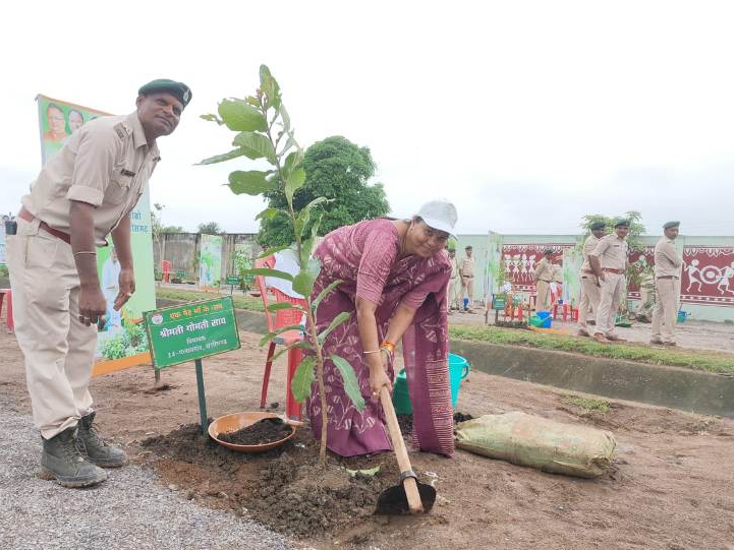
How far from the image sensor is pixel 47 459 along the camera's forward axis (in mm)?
2258

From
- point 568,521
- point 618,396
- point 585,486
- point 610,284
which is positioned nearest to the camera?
point 568,521

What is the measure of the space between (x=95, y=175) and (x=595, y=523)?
2.61 meters

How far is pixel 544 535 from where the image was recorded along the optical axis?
2028 millimetres

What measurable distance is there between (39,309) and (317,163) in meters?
16.0

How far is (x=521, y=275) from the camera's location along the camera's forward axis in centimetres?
1358

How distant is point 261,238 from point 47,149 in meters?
13.8

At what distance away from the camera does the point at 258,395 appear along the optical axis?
13.4 feet

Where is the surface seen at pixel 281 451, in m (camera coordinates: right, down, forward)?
(-0.46, 0.95, 2.68)

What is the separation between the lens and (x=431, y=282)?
2.76 meters

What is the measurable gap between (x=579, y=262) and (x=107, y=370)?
11100mm

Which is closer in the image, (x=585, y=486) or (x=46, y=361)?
(x=46, y=361)

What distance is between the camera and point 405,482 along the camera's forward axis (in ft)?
6.73

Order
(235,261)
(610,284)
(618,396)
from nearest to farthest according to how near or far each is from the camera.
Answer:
(618,396) → (610,284) → (235,261)

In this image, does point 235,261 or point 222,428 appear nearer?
point 222,428

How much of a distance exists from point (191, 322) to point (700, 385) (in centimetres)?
504

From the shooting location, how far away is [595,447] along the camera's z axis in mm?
2621

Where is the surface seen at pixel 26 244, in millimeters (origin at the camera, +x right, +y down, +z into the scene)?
(-1506, -135, 2207)

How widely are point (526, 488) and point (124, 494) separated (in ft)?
6.18

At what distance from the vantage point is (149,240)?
477cm

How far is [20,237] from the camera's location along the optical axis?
2.22 meters

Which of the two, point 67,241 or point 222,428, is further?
point 222,428

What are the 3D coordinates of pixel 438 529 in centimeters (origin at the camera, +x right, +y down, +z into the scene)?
(29, 102, 202)
